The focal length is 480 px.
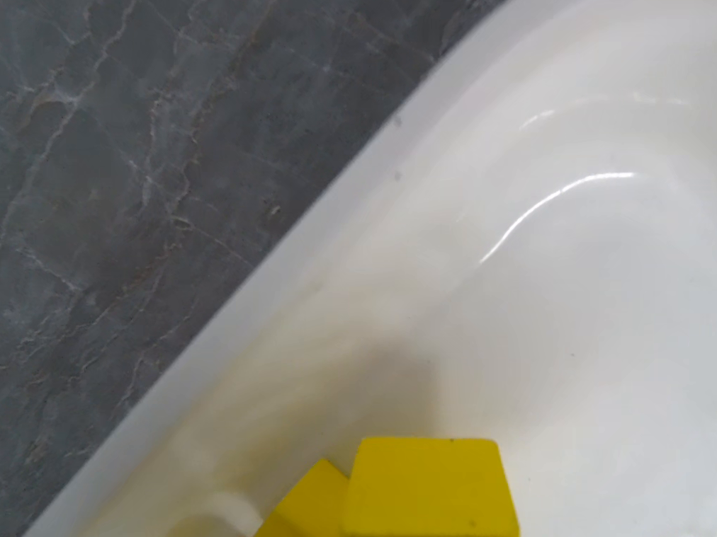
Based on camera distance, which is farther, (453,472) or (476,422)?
(476,422)

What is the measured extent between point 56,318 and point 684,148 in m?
0.18

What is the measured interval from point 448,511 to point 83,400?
0.13 metres

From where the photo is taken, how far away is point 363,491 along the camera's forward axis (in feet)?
0.27

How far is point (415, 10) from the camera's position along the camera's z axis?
0.12m

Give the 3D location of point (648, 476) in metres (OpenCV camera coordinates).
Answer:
(0.072, 0.048, 0.104)

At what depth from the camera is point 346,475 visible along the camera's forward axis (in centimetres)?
12.5

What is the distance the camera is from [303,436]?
0.13 m

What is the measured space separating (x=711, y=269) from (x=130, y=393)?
16.1 centimetres

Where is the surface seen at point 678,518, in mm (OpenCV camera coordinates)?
(79, 58, 102)

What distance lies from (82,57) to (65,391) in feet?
0.30

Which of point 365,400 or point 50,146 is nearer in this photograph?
point 365,400

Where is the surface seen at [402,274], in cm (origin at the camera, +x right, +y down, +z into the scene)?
(1.2, 0.2, 12.2)

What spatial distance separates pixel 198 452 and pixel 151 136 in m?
0.09

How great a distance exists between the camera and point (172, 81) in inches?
5.60

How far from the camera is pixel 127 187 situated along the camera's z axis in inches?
5.83

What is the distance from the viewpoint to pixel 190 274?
0.14 meters

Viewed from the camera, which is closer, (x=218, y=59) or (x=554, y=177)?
(x=554, y=177)

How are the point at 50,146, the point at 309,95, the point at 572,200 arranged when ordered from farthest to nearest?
the point at 50,146 > the point at 309,95 > the point at 572,200

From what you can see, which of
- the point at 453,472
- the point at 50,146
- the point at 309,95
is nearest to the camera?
the point at 453,472

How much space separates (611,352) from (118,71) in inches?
5.87

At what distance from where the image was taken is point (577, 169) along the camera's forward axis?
0.11 m

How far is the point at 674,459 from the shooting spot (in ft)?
0.34
